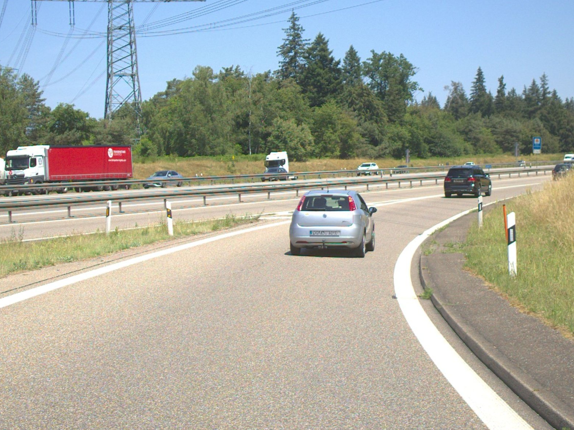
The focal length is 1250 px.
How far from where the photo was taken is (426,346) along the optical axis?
526 inches

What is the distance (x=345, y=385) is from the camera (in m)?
10.5

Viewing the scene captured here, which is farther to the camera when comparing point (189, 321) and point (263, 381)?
point (189, 321)

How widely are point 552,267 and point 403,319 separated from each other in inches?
212

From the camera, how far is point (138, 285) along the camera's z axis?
65.4 ft

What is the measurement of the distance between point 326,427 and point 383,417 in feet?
2.04

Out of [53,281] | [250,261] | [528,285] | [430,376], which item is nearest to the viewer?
[430,376]

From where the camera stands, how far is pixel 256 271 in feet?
77.4

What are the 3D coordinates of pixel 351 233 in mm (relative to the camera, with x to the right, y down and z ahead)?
(1372, 379, 26513)

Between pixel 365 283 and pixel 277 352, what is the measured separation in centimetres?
955

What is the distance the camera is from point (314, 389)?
1026 cm

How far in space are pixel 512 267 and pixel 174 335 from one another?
938cm

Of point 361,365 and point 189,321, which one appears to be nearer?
point 361,365

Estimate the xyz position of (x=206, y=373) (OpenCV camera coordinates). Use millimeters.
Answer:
(-696, 1361, 10805)

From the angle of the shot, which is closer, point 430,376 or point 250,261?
point 430,376

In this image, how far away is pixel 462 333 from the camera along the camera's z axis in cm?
1435

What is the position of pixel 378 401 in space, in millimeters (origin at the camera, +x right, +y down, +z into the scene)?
(706, 1430, 9709)

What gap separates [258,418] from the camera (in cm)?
875

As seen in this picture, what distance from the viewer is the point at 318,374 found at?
1103 centimetres

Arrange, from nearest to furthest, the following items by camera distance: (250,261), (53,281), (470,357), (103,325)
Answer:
1. (470,357)
2. (103,325)
3. (53,281)
4. (250,261)

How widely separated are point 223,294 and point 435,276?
16.4 feet

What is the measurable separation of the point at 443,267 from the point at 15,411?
16.6m

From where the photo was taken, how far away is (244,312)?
16.3m
